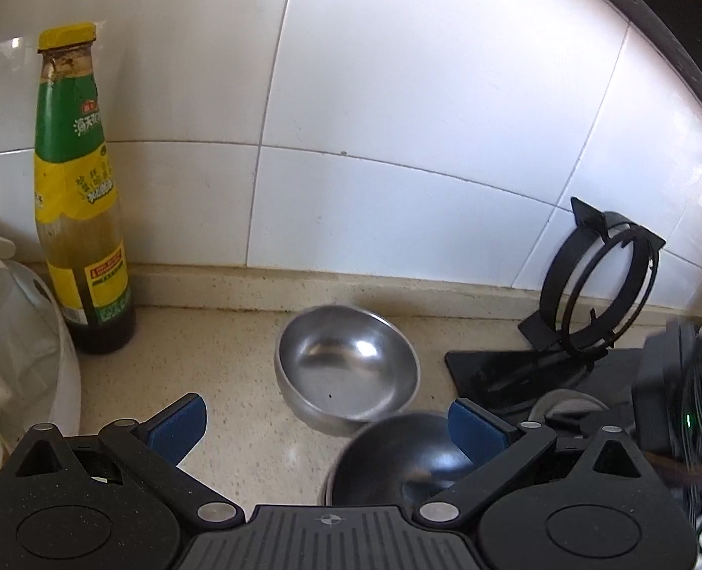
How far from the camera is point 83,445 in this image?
7.1 centimetres

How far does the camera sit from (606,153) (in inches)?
13.61

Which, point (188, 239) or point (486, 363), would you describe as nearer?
point (188, 239)

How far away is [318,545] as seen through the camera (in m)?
0.048

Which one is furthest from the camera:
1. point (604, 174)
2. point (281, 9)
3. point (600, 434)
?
point (604, 174)

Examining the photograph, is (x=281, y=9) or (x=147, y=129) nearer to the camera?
(x=281, y=9)

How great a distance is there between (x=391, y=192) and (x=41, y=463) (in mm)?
327

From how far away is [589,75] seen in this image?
28.2cm

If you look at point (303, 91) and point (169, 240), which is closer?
point (303, 91)

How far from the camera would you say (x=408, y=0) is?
227 mm

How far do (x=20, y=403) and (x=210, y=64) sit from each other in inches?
11.10

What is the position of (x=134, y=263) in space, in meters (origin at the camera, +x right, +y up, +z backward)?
(-0.207, 0.024, -0.320)

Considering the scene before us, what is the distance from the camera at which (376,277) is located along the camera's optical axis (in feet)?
1.305

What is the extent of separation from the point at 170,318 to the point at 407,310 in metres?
0.254

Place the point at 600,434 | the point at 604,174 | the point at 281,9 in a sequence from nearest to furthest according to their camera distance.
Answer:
the point at 600,434
the point at 281,9
the point at 604,174

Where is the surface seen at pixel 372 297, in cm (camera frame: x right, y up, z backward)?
(2.2, -1.3, -39.8)

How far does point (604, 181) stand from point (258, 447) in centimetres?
47.0

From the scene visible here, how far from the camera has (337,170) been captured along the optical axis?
314 millimetres

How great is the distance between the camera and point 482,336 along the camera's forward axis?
433 millimetres

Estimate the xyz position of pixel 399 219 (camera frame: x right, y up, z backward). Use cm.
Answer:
(4.7, 6.4, -35.9)

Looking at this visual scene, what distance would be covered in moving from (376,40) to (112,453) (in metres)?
0.300

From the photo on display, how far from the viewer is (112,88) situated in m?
0.218

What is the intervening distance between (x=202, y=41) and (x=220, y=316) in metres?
0.254
